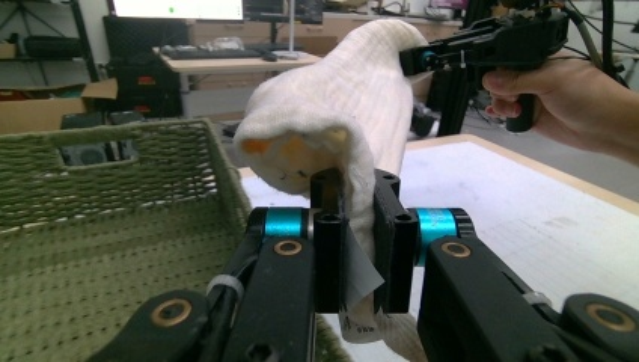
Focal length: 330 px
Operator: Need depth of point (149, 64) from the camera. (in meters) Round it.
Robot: 2.41
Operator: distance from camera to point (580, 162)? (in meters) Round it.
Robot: 2.36
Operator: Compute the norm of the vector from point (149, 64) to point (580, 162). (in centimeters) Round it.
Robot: 325
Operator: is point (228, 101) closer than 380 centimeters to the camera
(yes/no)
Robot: yes
